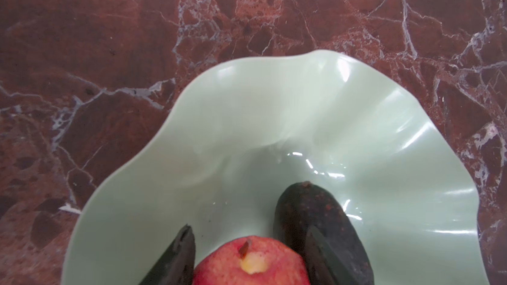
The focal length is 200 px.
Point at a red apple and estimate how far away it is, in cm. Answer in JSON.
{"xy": [254, 272], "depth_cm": 7.7}
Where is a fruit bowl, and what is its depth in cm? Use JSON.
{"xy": [270, 123], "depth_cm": 13.2}
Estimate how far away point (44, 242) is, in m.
0.118
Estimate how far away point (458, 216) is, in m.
0.139
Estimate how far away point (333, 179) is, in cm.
16.9
